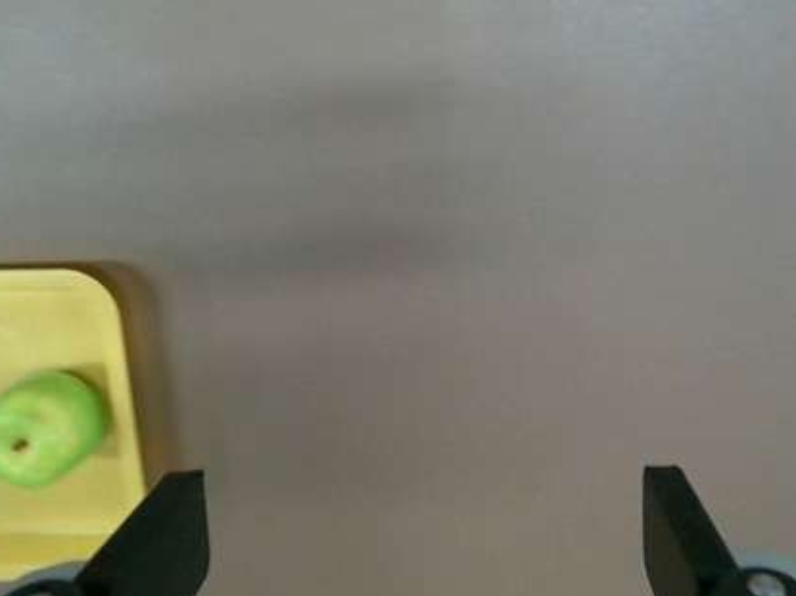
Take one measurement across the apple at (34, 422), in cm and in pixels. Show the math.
True span ≈ 7.4 cm
Edge pixels: (8, 390), (72, 469)
Apparent span = √((72 - 8)² + (469 - 390)²) = 102 px
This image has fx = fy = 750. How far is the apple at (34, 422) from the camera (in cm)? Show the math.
Distance = focal length × true span / apparent span = 750 × 7.4 / 102 = 54.4 cm
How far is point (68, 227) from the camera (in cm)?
56.3
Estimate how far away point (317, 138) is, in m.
0.541
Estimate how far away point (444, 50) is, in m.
0.523
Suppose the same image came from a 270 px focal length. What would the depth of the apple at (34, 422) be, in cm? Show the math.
Distance = focal length × true span / apparent span = 270 × 7.4 / 102 = 19.6 cm
